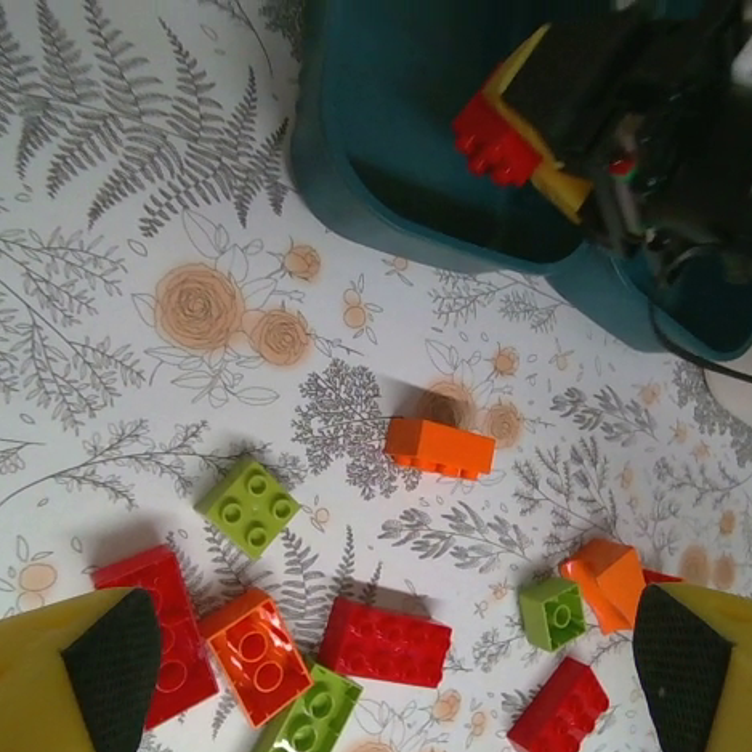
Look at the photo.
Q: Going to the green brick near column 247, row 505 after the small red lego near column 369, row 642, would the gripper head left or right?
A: Left
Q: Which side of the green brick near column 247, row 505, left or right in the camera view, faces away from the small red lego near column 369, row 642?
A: Left
